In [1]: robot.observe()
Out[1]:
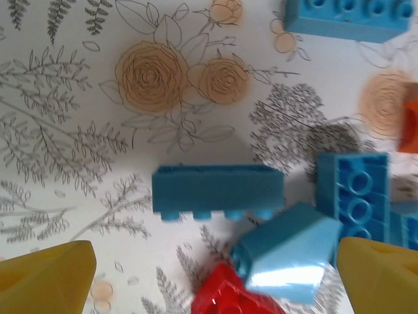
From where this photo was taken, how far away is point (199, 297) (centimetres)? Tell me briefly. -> About 14.9 centimetres from the camera.
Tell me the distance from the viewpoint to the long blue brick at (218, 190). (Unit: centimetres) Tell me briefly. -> Roughly 12.1 centimetres.
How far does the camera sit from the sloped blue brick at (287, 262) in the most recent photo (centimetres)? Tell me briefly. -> 12.8 centimetres from the camera.
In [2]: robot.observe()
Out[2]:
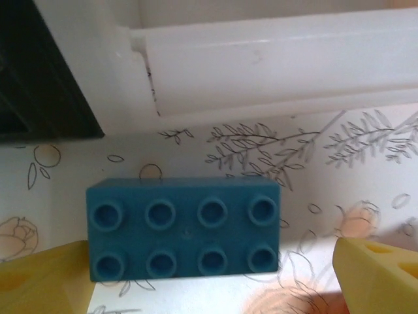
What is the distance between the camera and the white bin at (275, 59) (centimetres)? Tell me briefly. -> About 6.0 centimetres.
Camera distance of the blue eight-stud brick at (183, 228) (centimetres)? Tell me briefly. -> 8.1 centimetres or so.
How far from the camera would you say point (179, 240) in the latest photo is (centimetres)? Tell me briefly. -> I'd say 8.1 centimetres.
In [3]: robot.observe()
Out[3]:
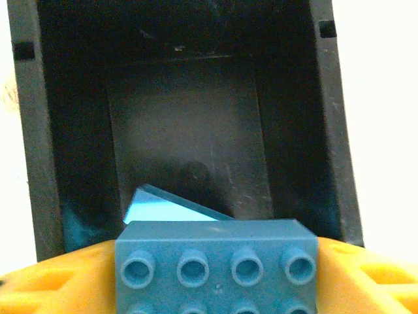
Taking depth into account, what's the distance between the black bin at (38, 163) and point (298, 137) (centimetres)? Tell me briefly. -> Somewhere around 11.0 centimetres.
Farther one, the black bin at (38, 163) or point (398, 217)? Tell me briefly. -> My answer is point (398, 217).
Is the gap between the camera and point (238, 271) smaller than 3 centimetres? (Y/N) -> N
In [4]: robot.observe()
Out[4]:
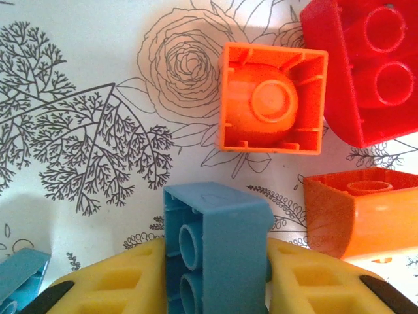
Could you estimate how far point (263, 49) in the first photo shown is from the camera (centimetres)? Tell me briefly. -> About 14.8 centimetres.
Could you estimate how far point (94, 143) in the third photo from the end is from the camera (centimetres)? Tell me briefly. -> Approximately 9.7 centimetres.
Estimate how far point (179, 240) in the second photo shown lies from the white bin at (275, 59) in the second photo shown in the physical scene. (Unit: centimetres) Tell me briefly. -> 6.0 centimetres or so.
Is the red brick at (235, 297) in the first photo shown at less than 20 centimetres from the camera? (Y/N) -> Y
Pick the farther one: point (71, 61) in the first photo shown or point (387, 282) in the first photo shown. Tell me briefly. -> Point (71, 61) in the first photo shown, it's more distant.
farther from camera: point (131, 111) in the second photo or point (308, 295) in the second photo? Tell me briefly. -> Farther: point (308, 295) in the second photo
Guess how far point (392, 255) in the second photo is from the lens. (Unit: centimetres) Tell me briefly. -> Its depth is about 7.4 centimetres.
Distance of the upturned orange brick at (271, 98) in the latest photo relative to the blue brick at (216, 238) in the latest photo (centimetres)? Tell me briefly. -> Somewhere around 4.5 centimetres.
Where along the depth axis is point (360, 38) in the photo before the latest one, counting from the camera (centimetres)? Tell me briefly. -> Roughly 18.2 centimetres from the viewpoint.
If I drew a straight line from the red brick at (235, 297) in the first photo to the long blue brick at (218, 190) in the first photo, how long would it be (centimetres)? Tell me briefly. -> Estimated: 6.4 centimetres.
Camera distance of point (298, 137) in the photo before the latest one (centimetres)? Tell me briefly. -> The camera is 12.5 centimetres from point (298, 137) in the photo before the latest one.
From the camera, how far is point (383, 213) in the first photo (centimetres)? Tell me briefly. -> Depth: 14.0 centimetres.
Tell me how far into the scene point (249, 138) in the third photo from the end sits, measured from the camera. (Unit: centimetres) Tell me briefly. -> The camera is 10.2 centimetres from point (249, 138) in the third photo from the end.
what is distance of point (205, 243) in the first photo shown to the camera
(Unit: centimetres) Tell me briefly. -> I'd say 15.5 centimetres.
